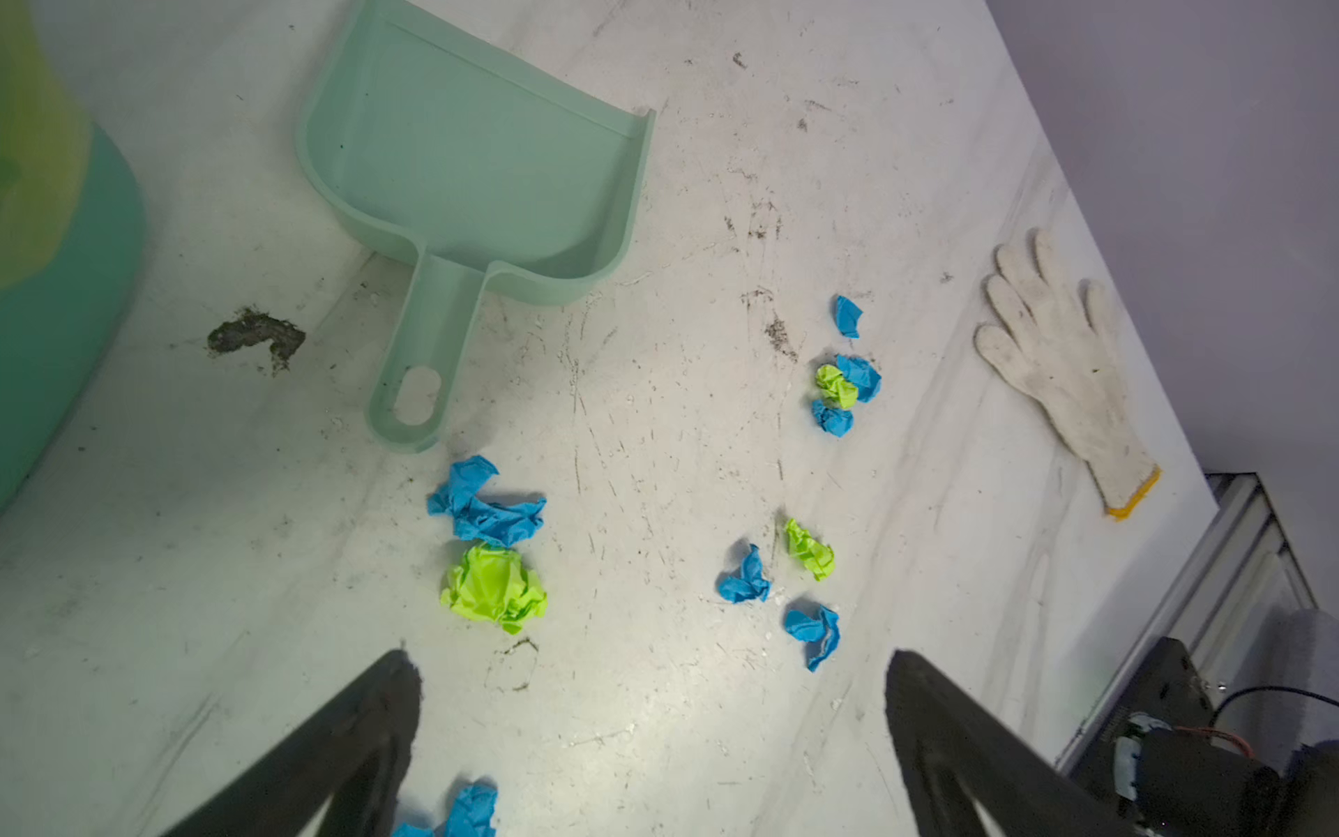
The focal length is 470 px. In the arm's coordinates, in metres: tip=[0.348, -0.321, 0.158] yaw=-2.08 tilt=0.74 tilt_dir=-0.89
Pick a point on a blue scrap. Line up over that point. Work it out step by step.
Blue scrap: pixel (485, 521)
Spot straight below the gripper: (558, 591)
Offset right in the image: about -0.034 m
Offset up in the image: about 0.030 m
Image right, in the arm's axes = (cos(yaw), sin(yaw)) = (cos(-2.08), sin(-2.08)) = (-0.487, -0.873)
Image up, in the arm's axes = (-sin(yaw), cos(yaw)) = (0.873, -0.487)
Move = offset right * image right + offset up * image up = -0.034 * (-0.487, -0.873) + 0.030 * (0.873, -0.487) = (0.043, 0.015) m
New position = tip + move = (0.348, -0.321) + (0.043, 0.015) = (0.391, -0.306) m
Distance to move = sqrt(0.043^2 + 0.015^2) = 0.046 m
Lined up before moving (within 0.02 m)? 0.046 >= 0.02, so no
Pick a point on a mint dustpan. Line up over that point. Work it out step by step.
Mint dustpan: pixel (471, 167)
Spot straight below the gripper: (558, 591)
Offset right in the image: about -0.052 m
Offset up in the image: about 0.191 m
Image right, in the arm's axes = (cos(yaw), sin(yaw)) = (cos(-2.08), sin(-2.08)) = (-0.487, -0.873)
Image up, in the arm's axes = (-sin(yaw), cos(yaw)) = (0.873, -0.487)
Move = offset right * image right + offset up * image up = -0.052 * (-0.487, -0.873) + 0.191 * (0.873, -0.487) = (0.192, -0.048) m
New position = tip + move = (0.348, -0.321) + (0.192, -0.048) = (0.540, -0.369) m
Distance to move = sqrt(0.192^2 + (-0.048)^2) = 0.198 m
Lined up before moving (within 0.02 m)? 0.198 >= 0.02, so no
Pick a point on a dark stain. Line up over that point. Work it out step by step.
Dark stain: pixel (253, 326)
Spot straight below the gripper: (558, 591)
Offset right in the image: about -0.130 m
Offset up in the image: about 0.104 m
Image right, in the arm's axes = (cos(yaw), sin(yaw)) = (cos(-2.08), sin(-2.08)) = (-0.487, -0.873)
Image up, in the arm's axes = (-sin(yaw), cos(yaw)) = (0.873, -0.487)
Move = offset right * image right + offset up * image up = -0.130 * (-0.487, -0.873) + 0.104 * (0.873, -0.487) = (0.154, 0.063) m
New position = tip + move = (0.348, -0.321) + (0.154, 0.063) = (0.502, -0.258) m
Distance to move = sqrt(0.154^2 + 0.063^2) = 0.166 m
Lined up before moving (within 0.02 m)? 0.166 >= 0.02, so no
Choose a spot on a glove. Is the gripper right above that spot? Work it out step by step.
Glove: pixel (1053, 356)
Spot straight below the gripper: (558, 591)
Offset right in the image: about 0.371 m
Offset up in the image: about 0.143 m
Image right, in the arm's axes = (cos(yaw), sin(yaw)) = (cos(-2.08), sin(-2.08)) = (-0.487, -0.873)
Image up, in the arm's axes = (-sin(yaw), cos(yaw)) = (0.873, -0.487)
Move = offset right * image right + offset up * image up = 0.371 * (-0.487, -0.873) + 0.143 * (0.873, -0.487) = (-0.056, -0.394) m
New position = tip + move = (0.348, -0.321) + (-0.056, -0.394) = (0.292, -0.715) m
Distance to move = sqrt((-0.056)^2 + (-0.394)^2) = 0.398 m
Lined up (within 0.02 m)? 0.398 >= 0.02, so no
